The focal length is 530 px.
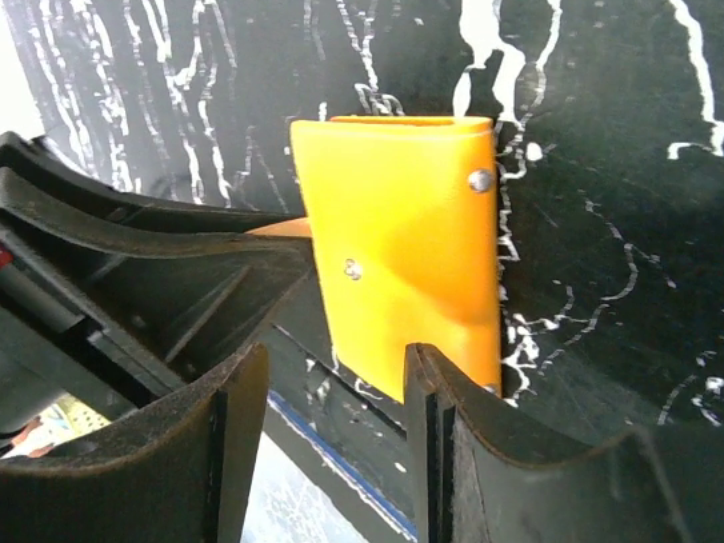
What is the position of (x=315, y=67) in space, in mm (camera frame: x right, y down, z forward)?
(-17, -75, 194)

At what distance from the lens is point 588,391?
15.5 cm

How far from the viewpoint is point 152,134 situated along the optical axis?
0.341 metres

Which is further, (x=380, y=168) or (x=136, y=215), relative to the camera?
(x=136, y=215)

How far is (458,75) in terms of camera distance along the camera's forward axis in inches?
5.87

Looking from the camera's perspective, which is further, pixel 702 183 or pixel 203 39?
pixel 203 39

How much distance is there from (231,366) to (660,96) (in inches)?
4.33

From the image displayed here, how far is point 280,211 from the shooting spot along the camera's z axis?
253 mm

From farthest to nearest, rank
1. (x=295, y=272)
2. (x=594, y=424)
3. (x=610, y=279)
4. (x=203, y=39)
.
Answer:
(x=203, y=39) > (x=295, y=272) > (x=594, y=424) > (x=610, y=279)

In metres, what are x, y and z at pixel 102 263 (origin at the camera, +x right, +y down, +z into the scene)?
(-0.084, -0.003, 0.169)

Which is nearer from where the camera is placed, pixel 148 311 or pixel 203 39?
pixel 148 311

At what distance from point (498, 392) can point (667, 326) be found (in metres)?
0.063

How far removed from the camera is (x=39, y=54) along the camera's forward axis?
0.476m

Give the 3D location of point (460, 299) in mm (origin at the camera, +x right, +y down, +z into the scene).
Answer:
(30, 9, 161)

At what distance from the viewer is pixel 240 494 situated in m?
0.113

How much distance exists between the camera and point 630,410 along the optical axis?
0.147 m

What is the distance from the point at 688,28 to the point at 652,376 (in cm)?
8.4

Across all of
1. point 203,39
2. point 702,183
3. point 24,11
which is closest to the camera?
point 702,183

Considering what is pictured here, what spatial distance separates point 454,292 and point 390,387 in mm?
61

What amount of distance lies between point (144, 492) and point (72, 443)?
0.022 metres

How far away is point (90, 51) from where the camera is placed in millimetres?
372

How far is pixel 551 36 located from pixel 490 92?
22 mm

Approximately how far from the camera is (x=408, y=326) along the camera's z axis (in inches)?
7.12
